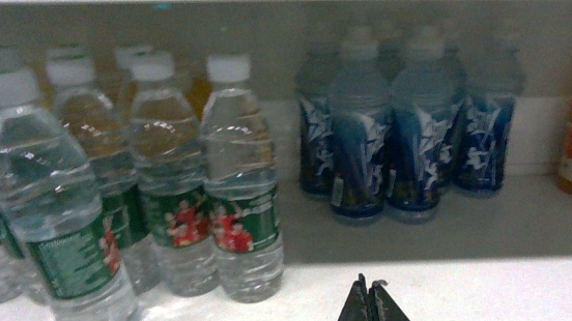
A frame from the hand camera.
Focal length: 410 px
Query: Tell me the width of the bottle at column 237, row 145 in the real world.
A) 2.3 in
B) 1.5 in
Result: A) 2.3 in
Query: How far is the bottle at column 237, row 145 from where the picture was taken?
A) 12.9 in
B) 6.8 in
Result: A) 12.9 in
